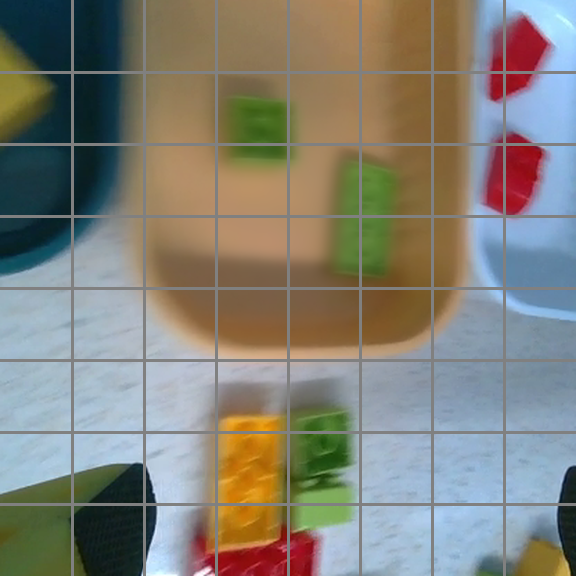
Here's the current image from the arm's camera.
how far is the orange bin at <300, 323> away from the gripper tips 8.1 inches
